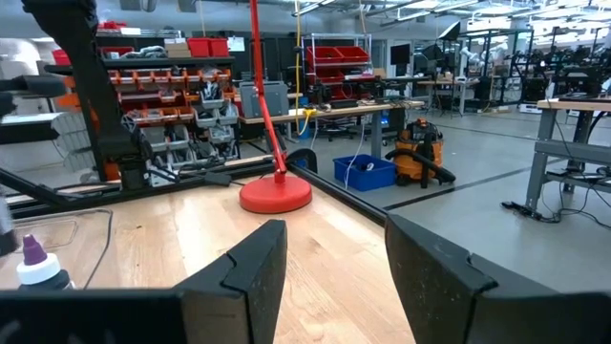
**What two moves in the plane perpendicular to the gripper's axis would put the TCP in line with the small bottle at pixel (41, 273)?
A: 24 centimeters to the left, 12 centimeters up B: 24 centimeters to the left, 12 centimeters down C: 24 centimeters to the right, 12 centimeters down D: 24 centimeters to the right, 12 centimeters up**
B

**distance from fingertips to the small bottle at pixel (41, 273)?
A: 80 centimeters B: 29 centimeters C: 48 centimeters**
B

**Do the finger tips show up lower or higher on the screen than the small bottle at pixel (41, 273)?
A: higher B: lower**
A

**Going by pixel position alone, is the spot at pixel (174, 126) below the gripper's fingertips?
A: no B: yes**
A

